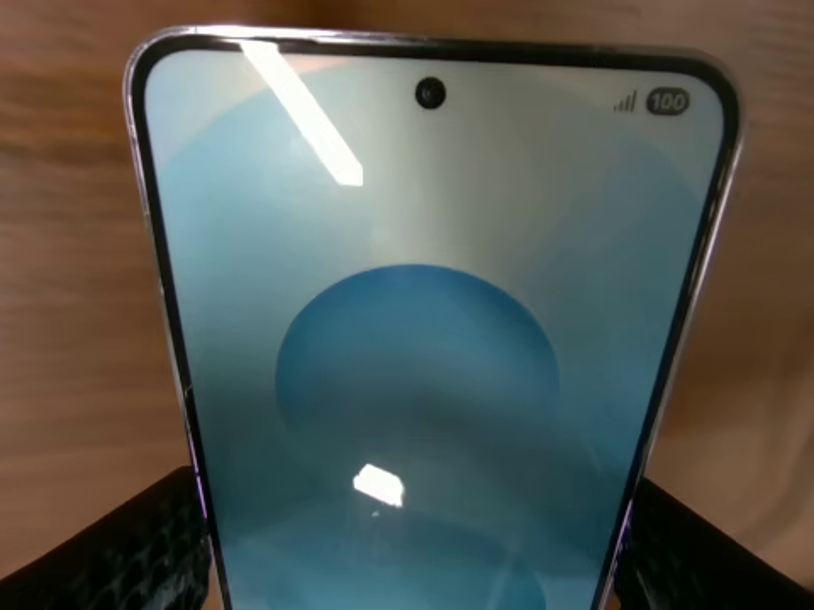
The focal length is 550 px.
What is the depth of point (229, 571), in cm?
9.6
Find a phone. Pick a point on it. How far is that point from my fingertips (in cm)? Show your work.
Where the fingertips would meet: at (419, 501), depth ≈ 9.5 cm
Phone: at (433, 202), depth ≈ 6.8 cm
Ahead = object depth - fingertip depth = 6.8 - 9.5 = -2.7 cm
Right of the fingertips ≈ 0.2 cm
Down from the fingertips ≈ -4.7 cm
Total distance = √(ahead² + right² + down²) = √((-2.7)² + 0.2² + (-4.7)²) = 5.4 cm
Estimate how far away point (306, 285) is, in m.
0.073
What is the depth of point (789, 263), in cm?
15.5
